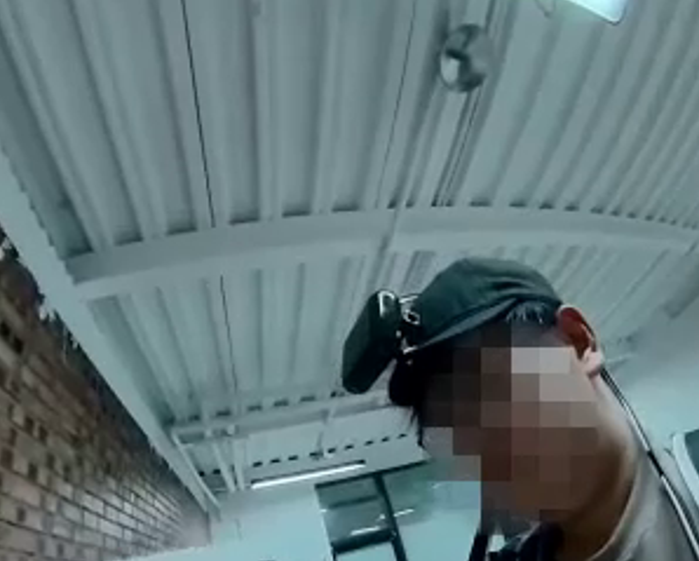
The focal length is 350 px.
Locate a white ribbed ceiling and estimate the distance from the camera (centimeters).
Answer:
(266,104), 124.5 centimeters

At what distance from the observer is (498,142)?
172.5cm

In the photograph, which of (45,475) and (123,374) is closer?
(45,475)

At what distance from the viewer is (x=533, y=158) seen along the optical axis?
6.101ft

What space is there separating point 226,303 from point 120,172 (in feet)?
2.839

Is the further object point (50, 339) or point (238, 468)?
point (238, 468)

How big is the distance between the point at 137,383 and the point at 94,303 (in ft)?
2.557

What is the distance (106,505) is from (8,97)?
1.478 metres

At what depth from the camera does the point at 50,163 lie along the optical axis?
102.3cm

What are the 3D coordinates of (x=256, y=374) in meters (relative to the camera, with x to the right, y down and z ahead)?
(-0.631, 0.641, 2.362)

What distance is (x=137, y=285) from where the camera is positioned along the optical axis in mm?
1297

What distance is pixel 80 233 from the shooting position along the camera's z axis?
124.8cm

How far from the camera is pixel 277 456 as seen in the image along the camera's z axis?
3271 mm

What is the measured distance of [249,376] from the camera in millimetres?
2358

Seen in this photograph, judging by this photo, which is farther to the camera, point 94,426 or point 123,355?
point 123,355

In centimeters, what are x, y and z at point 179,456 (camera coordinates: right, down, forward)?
(-124.5, 129.4, 221.3)

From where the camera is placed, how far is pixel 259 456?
314.6 centimetres

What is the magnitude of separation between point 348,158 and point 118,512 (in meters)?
1.724
